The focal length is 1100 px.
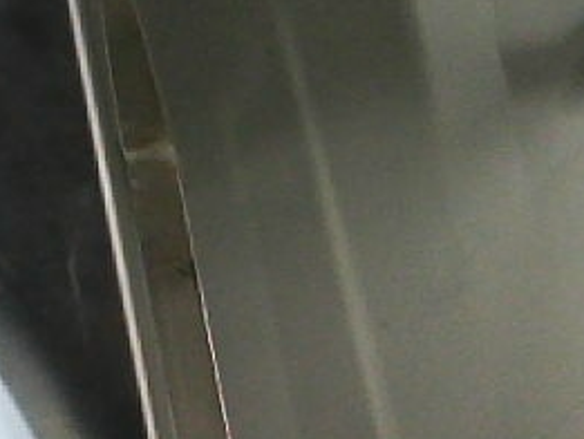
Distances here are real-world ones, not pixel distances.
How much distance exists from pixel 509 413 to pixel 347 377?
141 mm

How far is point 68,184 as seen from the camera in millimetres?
172

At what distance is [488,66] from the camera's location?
1.087m

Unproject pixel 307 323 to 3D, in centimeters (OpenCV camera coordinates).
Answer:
(1.5, 9.6, 102.6)

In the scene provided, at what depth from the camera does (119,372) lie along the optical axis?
164 mm

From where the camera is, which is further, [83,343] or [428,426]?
[428,426]

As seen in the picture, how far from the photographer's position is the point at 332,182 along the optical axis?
41.84 inches

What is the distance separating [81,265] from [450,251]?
2.933 feet

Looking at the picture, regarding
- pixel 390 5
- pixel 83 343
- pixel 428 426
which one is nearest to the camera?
pixel 83 343

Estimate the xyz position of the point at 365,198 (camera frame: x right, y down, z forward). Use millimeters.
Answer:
(69, -19, 1058)

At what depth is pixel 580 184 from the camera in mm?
1057

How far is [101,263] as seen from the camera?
0.552ft

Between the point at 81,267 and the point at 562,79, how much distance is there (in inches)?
38.00

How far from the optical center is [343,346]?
102.1 centimetres

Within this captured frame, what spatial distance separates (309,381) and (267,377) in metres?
0.038

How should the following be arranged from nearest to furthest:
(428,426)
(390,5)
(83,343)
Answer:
(83,343) < (428,426) < (390,5)

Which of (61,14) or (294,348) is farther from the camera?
(294,348)

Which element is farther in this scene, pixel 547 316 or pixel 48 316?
pixel 547 316

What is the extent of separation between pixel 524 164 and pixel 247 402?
0.336 meters

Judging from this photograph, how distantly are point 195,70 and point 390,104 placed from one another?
0.622ft

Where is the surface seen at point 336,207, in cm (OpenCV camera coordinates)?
(4.2, -1.1, 105.7)

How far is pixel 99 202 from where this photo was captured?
171mm

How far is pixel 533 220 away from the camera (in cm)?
105.0
